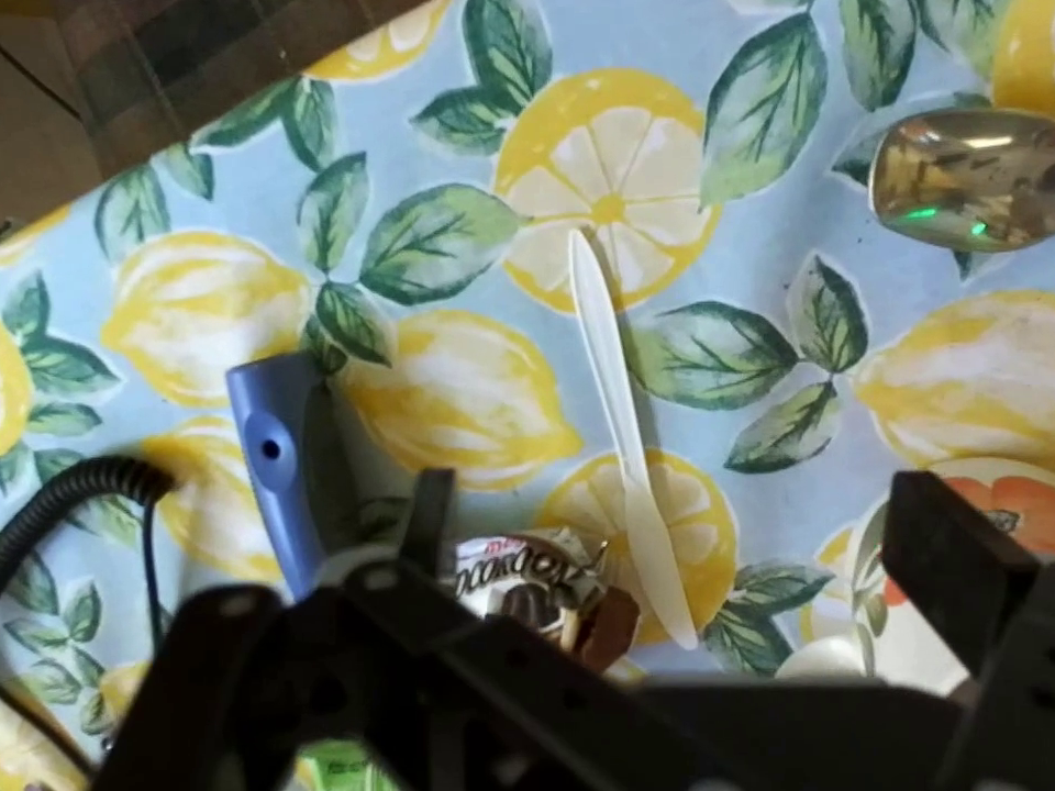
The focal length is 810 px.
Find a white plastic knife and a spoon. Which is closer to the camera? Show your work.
White plastic knife: pixel (651, 545), depth ~ 28.5 cm
Spoon: pixel (988, 179), depth ~ 21.2 cm
Comparison: 21.2 < 28.5
Closer: spoon
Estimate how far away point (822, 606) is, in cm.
27.8
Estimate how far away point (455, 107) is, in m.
0.263
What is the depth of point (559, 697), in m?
0.084
